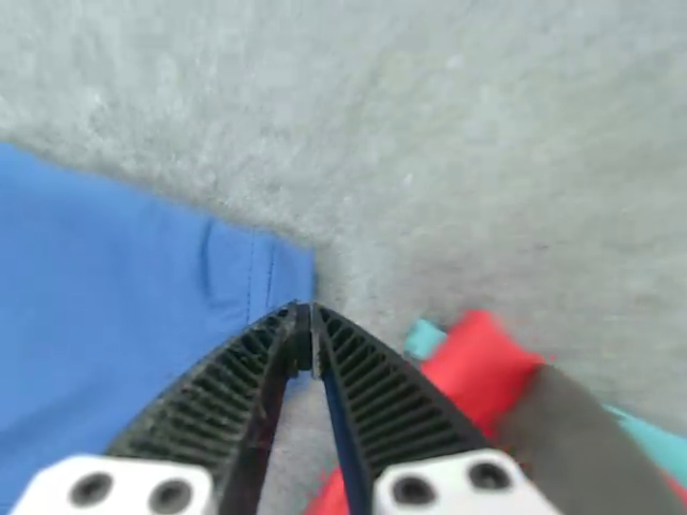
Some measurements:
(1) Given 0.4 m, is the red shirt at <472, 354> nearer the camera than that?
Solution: yes
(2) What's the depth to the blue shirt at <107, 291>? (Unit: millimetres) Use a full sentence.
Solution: Relative to the camera, the blue shirt at <107, 291> sits at a depth of 189 mm.
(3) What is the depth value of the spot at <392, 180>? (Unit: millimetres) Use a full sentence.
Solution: Along the camera's viewing axis, the spot at <392, 180> is 202 mm out.
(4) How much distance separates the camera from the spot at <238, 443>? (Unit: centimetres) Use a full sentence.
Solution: The camera is separated from the spot at <238, 443> by 8.4 cm.
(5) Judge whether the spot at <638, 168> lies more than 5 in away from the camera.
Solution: yes
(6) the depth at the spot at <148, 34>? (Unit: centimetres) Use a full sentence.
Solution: The depth of the spot at <148, 34> is 18.2 cm.
